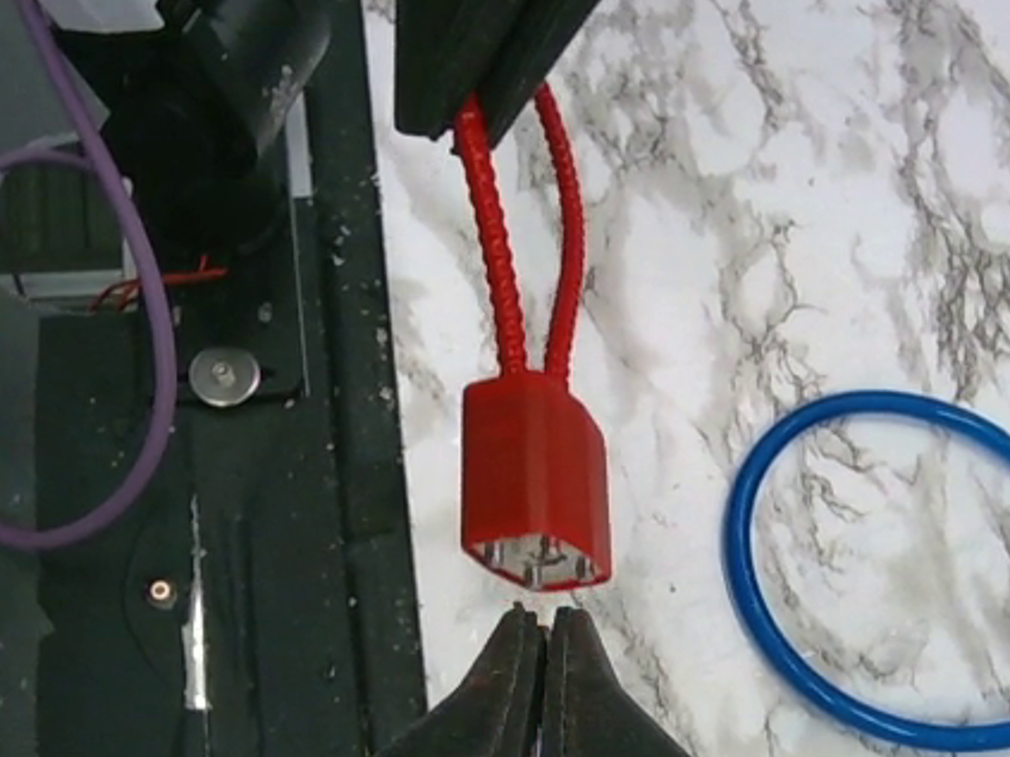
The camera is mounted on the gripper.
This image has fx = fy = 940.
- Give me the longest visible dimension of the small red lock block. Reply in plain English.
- Probably 3.9 centimeters.
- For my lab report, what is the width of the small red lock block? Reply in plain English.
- Roughly 2.4 centimeters.
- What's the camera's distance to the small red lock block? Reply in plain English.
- Around 15.1 centimeters.
